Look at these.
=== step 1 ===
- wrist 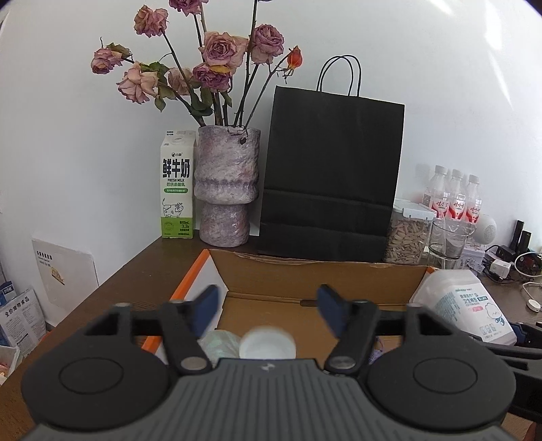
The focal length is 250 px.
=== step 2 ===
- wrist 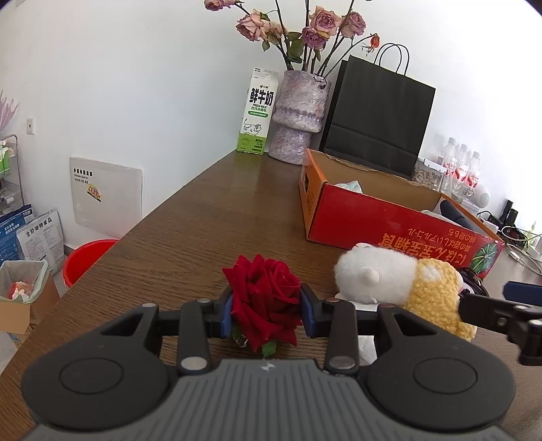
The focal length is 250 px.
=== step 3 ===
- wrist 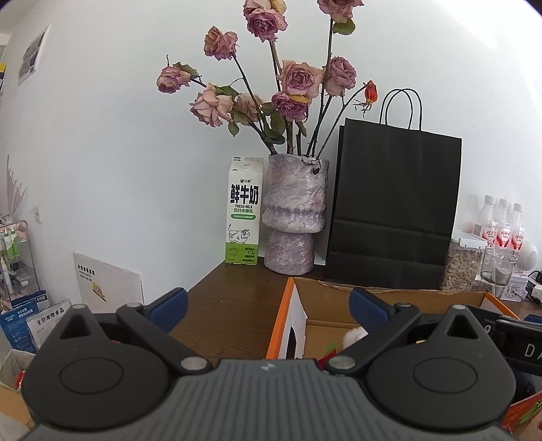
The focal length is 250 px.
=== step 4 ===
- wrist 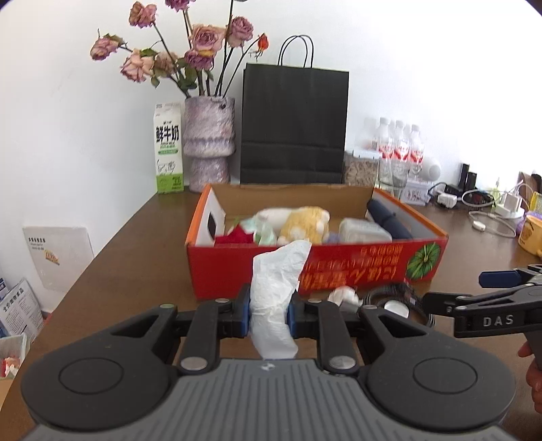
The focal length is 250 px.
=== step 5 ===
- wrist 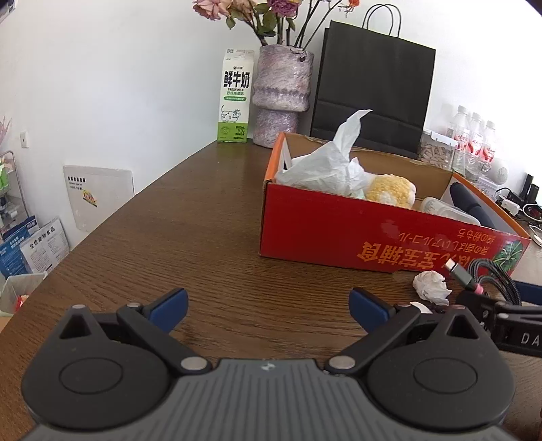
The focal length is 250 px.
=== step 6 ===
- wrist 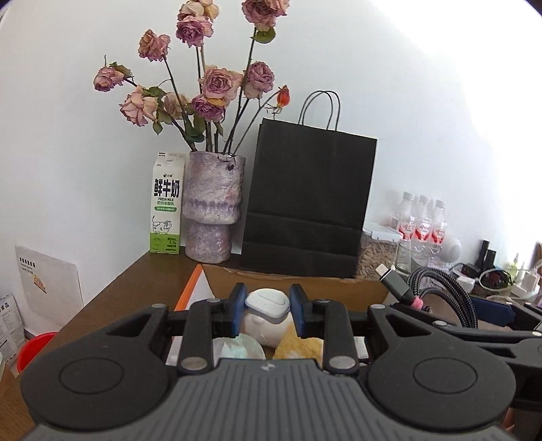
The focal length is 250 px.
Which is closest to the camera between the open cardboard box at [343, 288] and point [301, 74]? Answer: the open cardboard box at [343, 288]
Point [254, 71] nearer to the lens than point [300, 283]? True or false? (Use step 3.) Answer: false
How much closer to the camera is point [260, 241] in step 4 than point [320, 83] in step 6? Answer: 272 millimeters
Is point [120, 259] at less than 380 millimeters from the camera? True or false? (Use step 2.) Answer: true
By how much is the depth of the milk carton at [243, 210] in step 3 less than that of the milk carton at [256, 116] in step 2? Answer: 82 millimeters
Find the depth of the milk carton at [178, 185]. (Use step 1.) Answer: approx. 510 millimeters
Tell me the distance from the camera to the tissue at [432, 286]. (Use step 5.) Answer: approx. 187 millimeters
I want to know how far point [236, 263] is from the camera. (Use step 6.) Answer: approx. 581 millimeters
